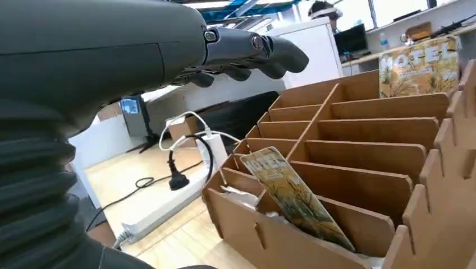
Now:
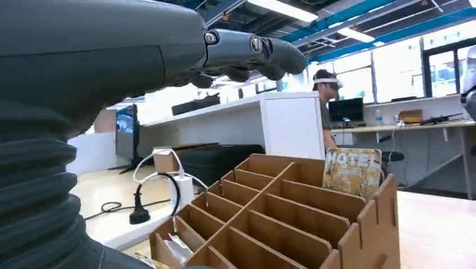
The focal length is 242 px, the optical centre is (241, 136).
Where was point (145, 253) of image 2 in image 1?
[196, 213]
